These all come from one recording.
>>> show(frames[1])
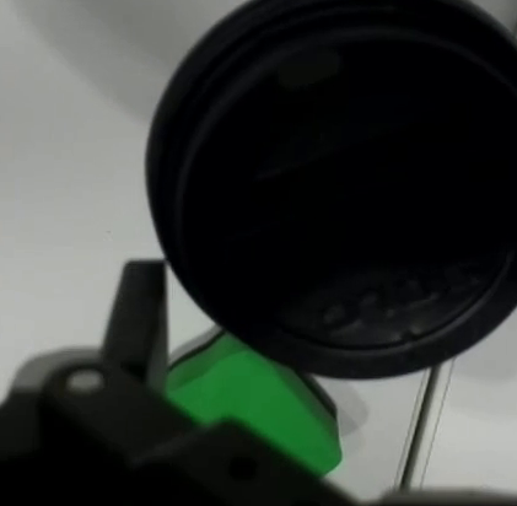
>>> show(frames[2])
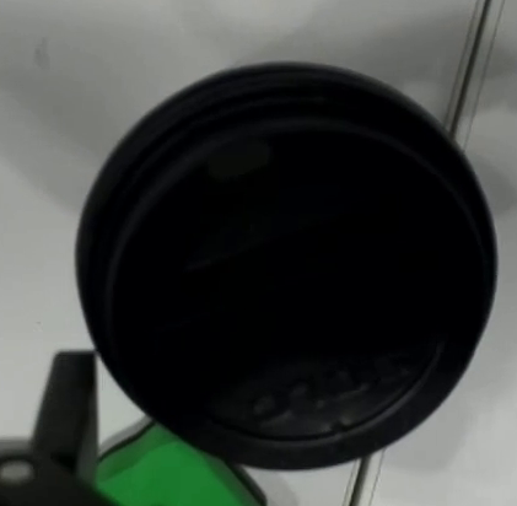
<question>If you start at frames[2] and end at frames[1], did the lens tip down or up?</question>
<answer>Down</answer>
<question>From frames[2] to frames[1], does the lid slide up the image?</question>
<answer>Yes</answer>
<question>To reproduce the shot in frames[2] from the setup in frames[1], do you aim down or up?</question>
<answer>Up</answer>
